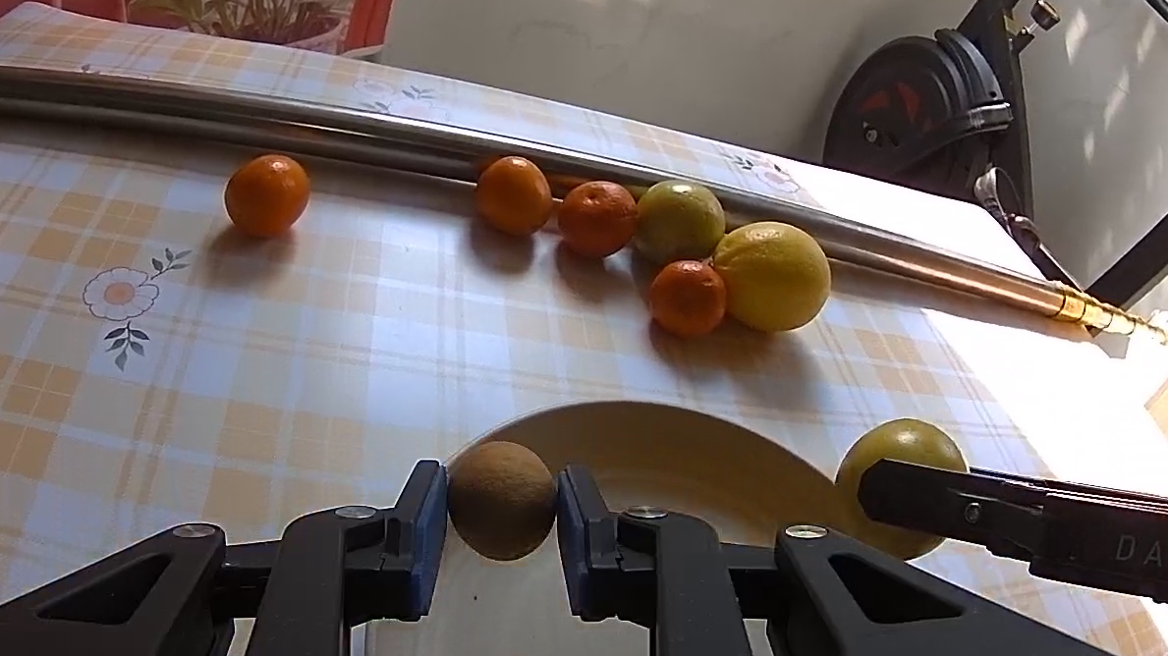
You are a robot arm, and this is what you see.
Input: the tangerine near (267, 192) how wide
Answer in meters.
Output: Approx. 0.039 meters
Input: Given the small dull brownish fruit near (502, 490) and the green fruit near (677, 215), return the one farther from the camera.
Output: The green fruit
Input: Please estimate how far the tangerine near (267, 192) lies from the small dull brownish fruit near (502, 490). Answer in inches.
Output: Approx. 8.4 inches
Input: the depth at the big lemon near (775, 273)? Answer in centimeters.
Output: Approx. 33.3 centimeters
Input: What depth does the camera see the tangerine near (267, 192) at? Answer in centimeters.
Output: Approx. 30.0 centimeters
